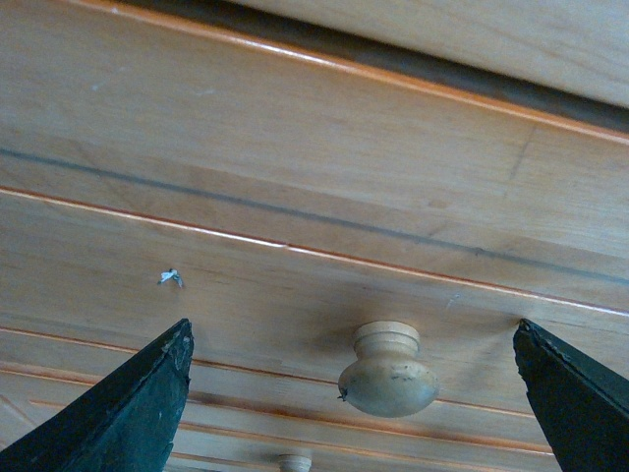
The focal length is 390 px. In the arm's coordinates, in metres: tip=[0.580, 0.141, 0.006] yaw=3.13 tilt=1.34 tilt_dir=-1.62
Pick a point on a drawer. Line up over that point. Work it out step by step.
Drawer: at (296, 226)
Spot straight below the gripper: (345, 328)
Offset right in the image ~ -0.017 m
Offset up in the image ~ 0.004 m
Image right, in the arm's axes = (cos(yaw), sin(yaw)) = (cos(3.13), sin(3.13)) = (-1.000, 0.012)
Image up, in the arm's axes = (-sin(yaw), cos(yaw)) = (-0.012, -1.000)
Move = offset right * image right + offset up * image up = -0.017 * (-1.000, 0.012) + 0.004 * (-0.012, -1.000) = (0.017, -0.004) m
New position = tip + move = (0.580, 0.141) + (0.017, -0.004) = (0.597, 0.137) m
Length of the move = sqrt(0.017**2 + (-0.004)**2) = 0.017 m
Lined up before moving (within 0.02 m)? 0.017 < 0.02, so yes
